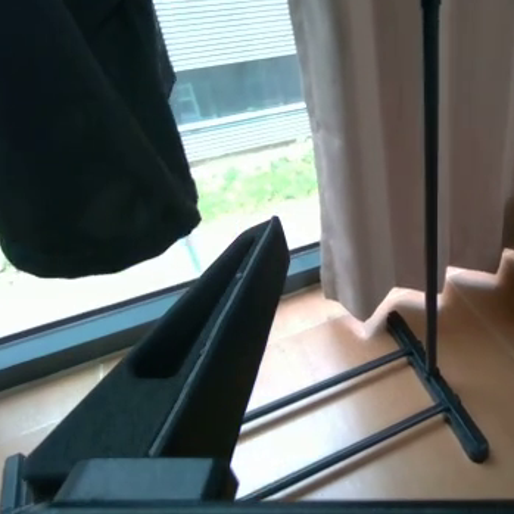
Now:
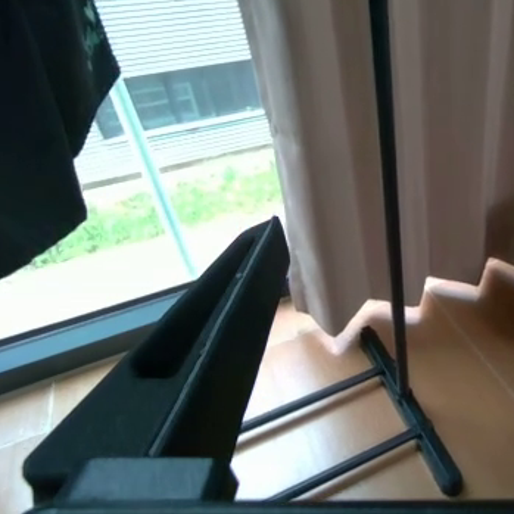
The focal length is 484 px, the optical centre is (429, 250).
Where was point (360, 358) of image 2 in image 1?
[387, 341]
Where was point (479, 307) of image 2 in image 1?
[496, 294]
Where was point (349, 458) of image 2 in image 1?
[380, 431]
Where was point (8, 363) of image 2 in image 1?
[62, 343]
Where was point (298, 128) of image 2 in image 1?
[339, 124]
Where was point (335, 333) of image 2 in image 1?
[364, 318]
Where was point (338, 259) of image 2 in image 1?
[368, 248]
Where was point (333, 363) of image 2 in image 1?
[362, 345]
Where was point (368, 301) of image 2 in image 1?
[393, 289]
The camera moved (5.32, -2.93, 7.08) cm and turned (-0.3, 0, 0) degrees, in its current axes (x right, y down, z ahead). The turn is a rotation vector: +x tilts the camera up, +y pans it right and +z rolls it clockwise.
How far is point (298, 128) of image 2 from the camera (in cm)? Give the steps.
Match in image 1: (339, 124)
Lens distortion: small
Corrected for the turn = (339, 124) rotated by (0.3, 0, 0) degrees = (339, 121)
Parallax in x = 339 - 298 = 41 px
Pixels from centre = 339 - 429 = -90 px
Depth = (focal length * move right - pixels from centre * move ahead) / parallax = (484 * 5.32 - (-90) * 7.08) / 41 = (2574.88 - (-637.2)) / 41 = 3212.08 / 41 = 78.3 cm
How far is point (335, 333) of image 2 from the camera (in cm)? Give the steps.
Match in image 1: (364, 318)
Lens distortion: small
Corrected for the turn = (364, 318) rotated by (0.3, 0, 0) degrees = (364, 315)
Parallax in x = 364 - 335 = 29 px
Pixels from centre = 364 - 429 = -65 px
Depth = (focal length * move right - pixels from centre * move ahead) / parallax = (484 * 5.32 - (-65) * 7.08) / 29 = (2574.88 - (-460.2)) / 29 = 3035.08 / 29 = 104.7 cm
